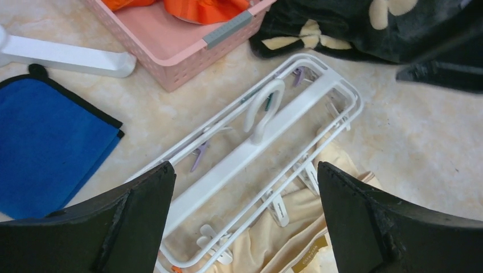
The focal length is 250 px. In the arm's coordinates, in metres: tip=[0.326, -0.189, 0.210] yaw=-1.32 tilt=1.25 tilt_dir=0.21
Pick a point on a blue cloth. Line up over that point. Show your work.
Blue cloth: pixel (59, 140)
Going straight down, the gripper lands at: (224, 204)
Error right in the picture ≈ -0.204 m
Error up in the picture ≈ 0.066 m
Picture right, in the arm's axes = (cos(yaw), sin(yaw)) = (cos(-1.32), sin(-1.32)) = (0.248, -0.969)
Picture up, in the arm's axes = (-sin(yaw), cos(yaw)) = (0.969, 0.248)
Move = error right · picture right + error up · picture up = -0.204 · (0.248, -0.969) + 0.066 · (0.969, 0.248) = (0.013, 0.214) m
Target = tip + move = (0.326, -0.189) + (0.013, 0.214) = (0.339, 0.025) m
Length of the move = √(0.013² + 0.214²) = 0.214 m
Lined up to begin with (within 0.02 m)? 0.214 ≥ 0.02, so no
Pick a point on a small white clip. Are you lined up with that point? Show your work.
Small white clip: pixel (277, 207)
Going straight down, the gripper lands at: (224, 204)
Error right in the picture ≈ 0.069 m
Error up in the picture ≈ -0.005 m
Picture right, in the arm's axes = (cos(yaw), sin(yaw)) = (cos(-1.32), sin(-1.32)) = (0.248, -0.969)
Picture up, in the arm's axes = (-sin(yaw), cos(yaw)) = (0.969, 0.248)
Move = error right · picture right + error up · picture up = 0.069 · (0.248, -0.969) + (-0.005) · (0.969, 0.248) = (0.012, -0.068) m
Target = tip + move = (0.326, -0.189) + (0.012, -0.068) = (0.338, -0.257) m
Length of the move = √(0.012² + (-0.068)²) = 0.069 m
Lined up (within 0.02 m)? 0.069 ≥ 0.02, so no
